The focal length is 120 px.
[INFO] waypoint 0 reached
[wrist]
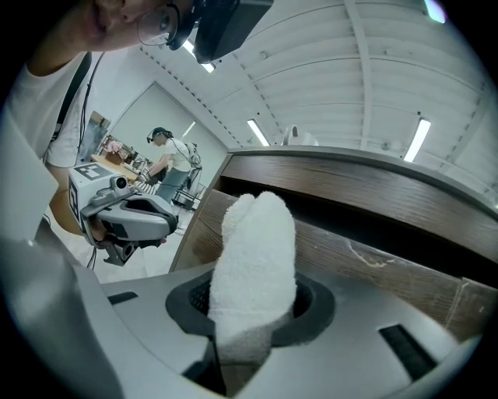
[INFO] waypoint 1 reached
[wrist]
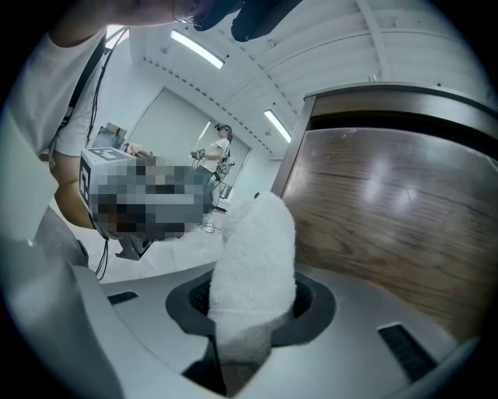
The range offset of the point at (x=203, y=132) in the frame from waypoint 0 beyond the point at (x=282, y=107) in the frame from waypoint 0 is 165 cm.
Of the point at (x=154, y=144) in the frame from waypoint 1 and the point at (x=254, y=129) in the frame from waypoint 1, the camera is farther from the point at (x=254, y=129) in the frame from waypoint 1.
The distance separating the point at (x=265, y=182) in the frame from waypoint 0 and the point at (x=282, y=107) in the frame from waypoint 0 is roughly 310 cm.
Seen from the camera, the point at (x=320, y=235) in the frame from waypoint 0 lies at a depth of 11 cm.
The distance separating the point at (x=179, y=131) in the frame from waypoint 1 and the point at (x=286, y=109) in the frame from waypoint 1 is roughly 352 cm.
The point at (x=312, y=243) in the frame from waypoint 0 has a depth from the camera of 11 cm.
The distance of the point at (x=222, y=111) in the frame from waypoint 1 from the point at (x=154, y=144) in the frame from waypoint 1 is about 264 cm.
